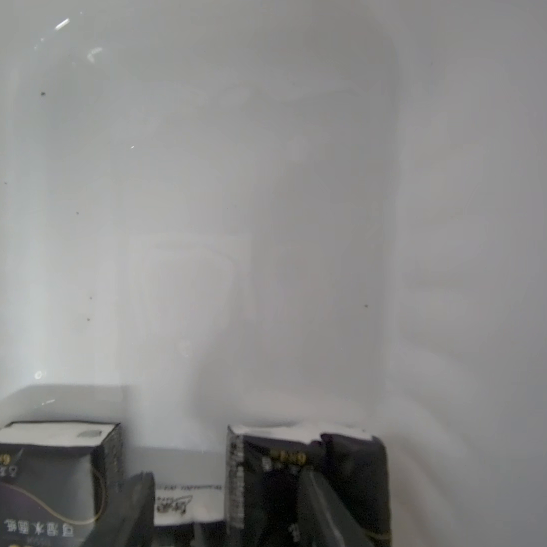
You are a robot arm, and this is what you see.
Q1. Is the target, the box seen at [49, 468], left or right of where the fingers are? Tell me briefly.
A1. For the box seen at [49, 468], it's left.

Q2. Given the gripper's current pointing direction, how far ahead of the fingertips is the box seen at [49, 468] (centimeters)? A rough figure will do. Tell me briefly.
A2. 1 cm.

